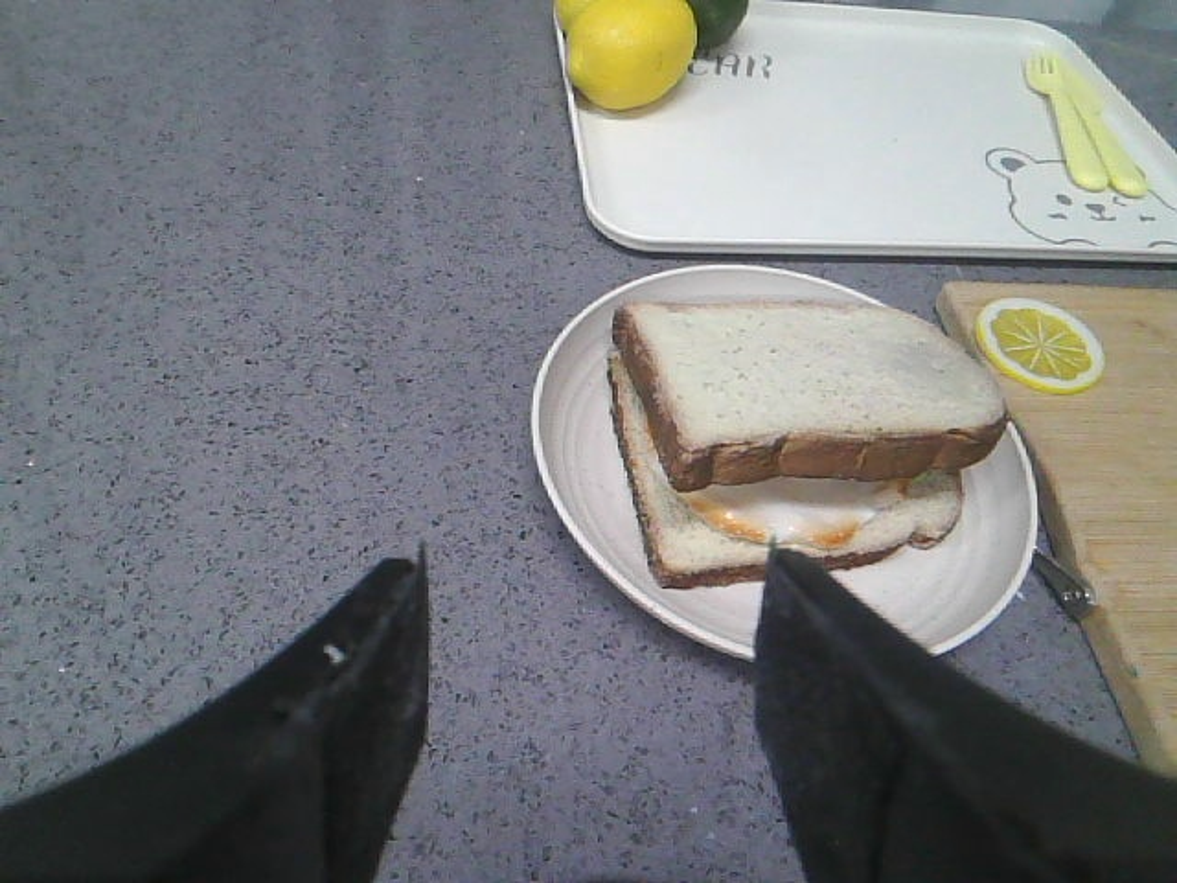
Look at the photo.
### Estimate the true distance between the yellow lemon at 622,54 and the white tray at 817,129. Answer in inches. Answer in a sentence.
That's roughly 5 in.

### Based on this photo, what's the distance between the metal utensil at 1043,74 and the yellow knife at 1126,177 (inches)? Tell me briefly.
approx 4 in

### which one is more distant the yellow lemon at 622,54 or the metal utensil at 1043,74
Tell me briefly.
the metal utensil

